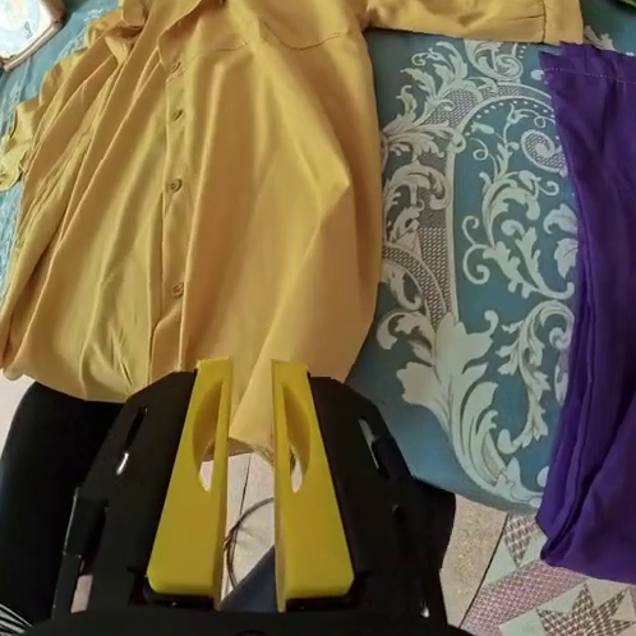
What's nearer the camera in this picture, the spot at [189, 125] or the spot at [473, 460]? The spot at [473, 460]
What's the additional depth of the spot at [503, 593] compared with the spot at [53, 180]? 7.5 in
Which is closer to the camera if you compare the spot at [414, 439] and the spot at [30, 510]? The spot at [414, 439]
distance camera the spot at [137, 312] 14.3 in
